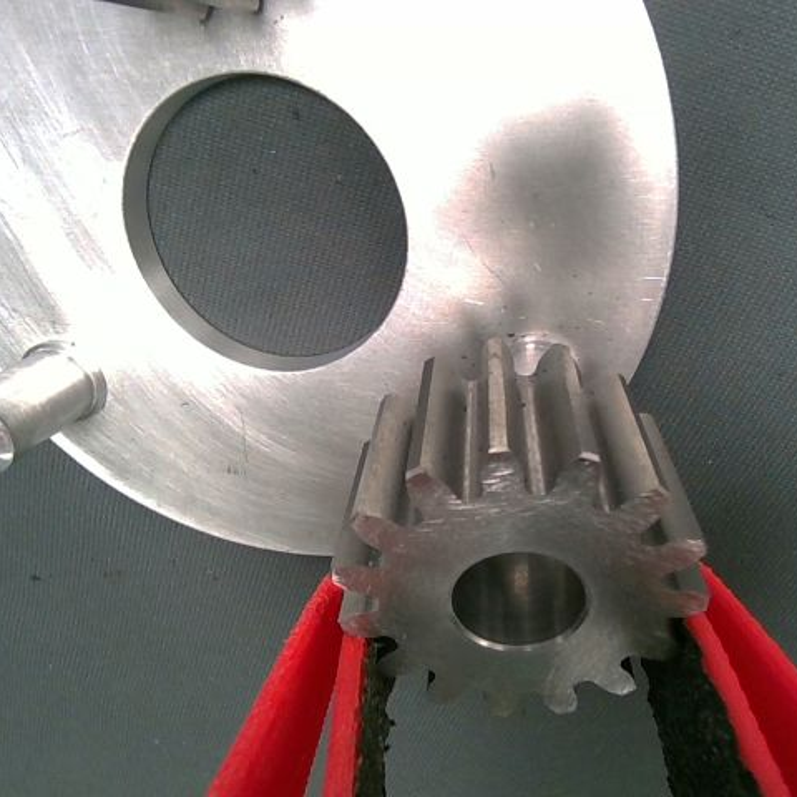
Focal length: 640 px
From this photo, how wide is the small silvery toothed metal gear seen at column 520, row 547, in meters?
Approximately 0.04 meters.
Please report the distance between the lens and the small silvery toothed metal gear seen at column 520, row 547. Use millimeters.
68 millimeters, roughly.
